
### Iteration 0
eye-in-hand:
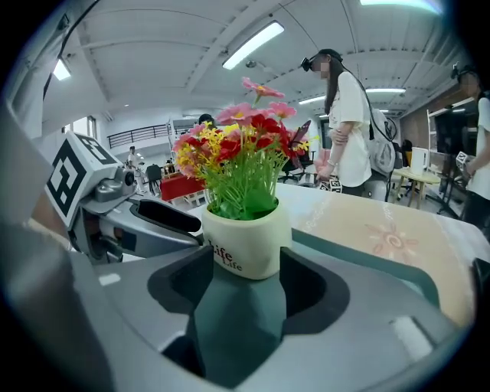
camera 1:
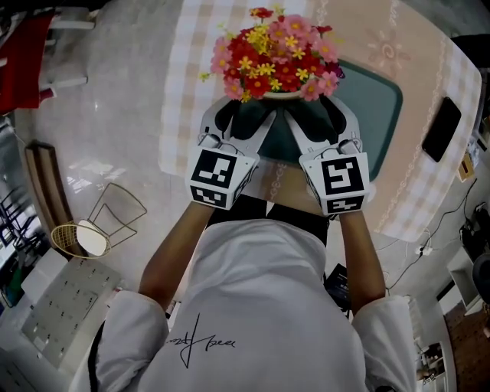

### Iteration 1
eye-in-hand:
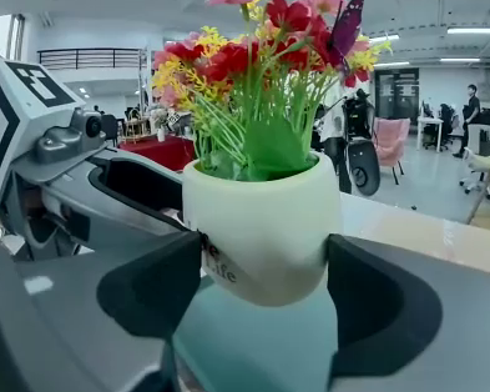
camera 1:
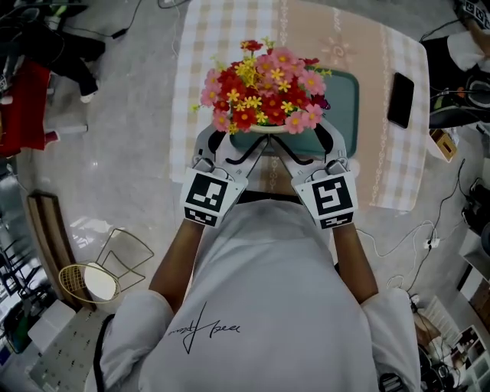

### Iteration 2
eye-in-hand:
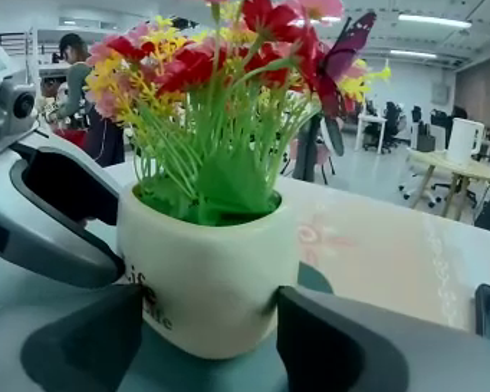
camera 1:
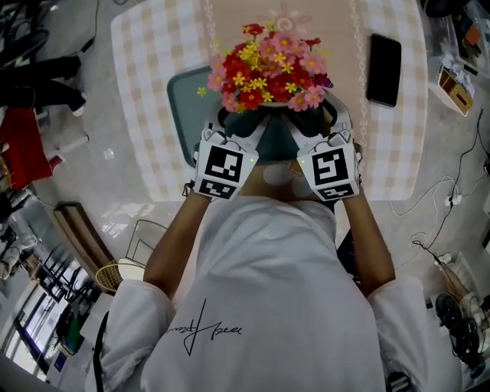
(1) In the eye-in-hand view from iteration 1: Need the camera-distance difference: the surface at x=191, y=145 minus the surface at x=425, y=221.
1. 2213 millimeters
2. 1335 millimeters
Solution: 2. 1335 millimeters
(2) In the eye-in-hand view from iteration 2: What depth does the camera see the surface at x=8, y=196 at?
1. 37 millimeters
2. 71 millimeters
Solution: 2. 71 millimeters
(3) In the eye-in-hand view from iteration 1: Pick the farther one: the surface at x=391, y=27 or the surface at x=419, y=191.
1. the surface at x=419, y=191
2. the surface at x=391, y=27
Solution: 2. the surface at x=391, y=27
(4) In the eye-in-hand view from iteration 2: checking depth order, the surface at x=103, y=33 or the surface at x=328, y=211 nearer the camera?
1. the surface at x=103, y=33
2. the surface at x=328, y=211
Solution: 2. the surface at x=328, y=211
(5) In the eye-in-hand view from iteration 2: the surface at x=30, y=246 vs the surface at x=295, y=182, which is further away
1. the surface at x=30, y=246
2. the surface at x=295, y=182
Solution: 2. the surface at x=295, y=182
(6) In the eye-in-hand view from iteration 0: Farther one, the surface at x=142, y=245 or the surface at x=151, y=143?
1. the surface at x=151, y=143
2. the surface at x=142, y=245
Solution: 1. the surface at x=151, y=143
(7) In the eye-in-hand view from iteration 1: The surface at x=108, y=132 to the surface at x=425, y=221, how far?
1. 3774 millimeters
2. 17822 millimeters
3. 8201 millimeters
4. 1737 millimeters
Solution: 1. 3774 millimeters
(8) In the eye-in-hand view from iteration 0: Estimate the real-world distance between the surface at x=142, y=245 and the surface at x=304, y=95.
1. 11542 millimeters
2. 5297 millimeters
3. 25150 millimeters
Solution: 2. 5297 millimeters
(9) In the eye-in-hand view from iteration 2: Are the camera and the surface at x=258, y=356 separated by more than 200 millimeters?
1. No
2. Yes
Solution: 1. No
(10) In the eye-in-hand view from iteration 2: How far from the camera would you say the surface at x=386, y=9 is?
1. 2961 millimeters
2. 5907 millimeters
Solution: 1. 2961 millimeters
